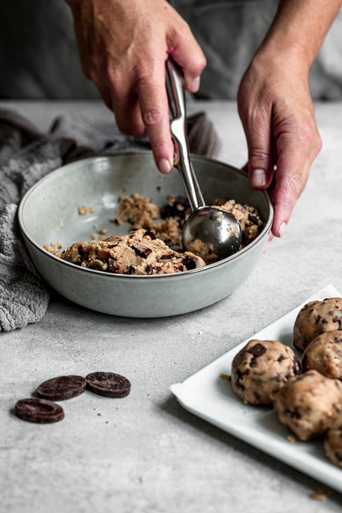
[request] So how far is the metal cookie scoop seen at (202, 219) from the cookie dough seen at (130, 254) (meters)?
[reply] 0.077
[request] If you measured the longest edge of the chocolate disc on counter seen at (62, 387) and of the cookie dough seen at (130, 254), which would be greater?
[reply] cookie dough
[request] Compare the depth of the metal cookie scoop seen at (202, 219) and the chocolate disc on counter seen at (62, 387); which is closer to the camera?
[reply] chocolate disc on counter
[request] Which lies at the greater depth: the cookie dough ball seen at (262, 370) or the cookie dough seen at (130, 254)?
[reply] cookie dough
